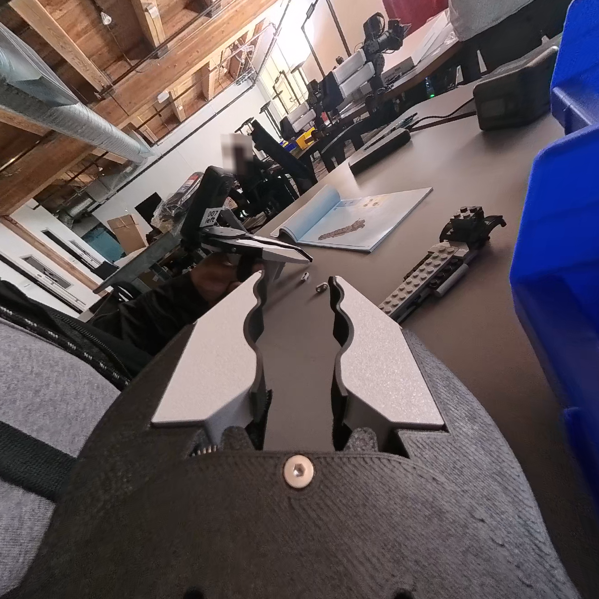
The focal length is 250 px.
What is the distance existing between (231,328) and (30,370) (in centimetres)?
21.3

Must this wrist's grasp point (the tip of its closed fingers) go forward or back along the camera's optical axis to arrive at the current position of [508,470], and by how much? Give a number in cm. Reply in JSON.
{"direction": "back", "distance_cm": 9.7}

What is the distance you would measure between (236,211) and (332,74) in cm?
308.5

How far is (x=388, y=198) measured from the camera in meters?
0.38

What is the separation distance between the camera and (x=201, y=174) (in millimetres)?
1701

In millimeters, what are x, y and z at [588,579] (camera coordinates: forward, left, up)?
(83, -96, -93)

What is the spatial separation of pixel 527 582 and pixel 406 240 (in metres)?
0.28

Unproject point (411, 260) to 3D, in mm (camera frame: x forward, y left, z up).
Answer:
(249, -111, 38)

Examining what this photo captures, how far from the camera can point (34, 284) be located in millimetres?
4275

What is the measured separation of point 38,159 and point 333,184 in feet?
21.38

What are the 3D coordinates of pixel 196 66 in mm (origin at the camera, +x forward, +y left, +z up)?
(4721, 1931, 4381)

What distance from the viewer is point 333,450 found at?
0.532ft

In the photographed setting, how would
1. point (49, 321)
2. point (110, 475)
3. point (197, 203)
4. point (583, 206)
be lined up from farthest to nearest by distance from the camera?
point (197, 203) > point (49, 321) > point (583, 206) > point (110, 475)

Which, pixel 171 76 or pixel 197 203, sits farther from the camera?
pixel 171 76

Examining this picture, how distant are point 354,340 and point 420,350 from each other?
0.02 m

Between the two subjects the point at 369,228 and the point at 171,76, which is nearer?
the point at 369,228

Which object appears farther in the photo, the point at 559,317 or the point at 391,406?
the point at 559,317

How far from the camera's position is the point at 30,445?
0.16 m

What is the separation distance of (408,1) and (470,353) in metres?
3.00

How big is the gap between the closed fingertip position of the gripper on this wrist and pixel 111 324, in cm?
34.1

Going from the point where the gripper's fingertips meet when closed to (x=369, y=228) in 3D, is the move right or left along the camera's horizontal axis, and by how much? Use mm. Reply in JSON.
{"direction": "right", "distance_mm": 98}

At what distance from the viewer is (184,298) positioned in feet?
1.19

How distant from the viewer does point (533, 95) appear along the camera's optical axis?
0.28m

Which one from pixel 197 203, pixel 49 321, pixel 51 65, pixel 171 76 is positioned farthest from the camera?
pixel 171 76

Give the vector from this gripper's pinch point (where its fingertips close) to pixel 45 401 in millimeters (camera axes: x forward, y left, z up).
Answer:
(33, 187, -90)

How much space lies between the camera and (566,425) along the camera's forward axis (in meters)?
0.08

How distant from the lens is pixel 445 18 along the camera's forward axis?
1229 millimetres
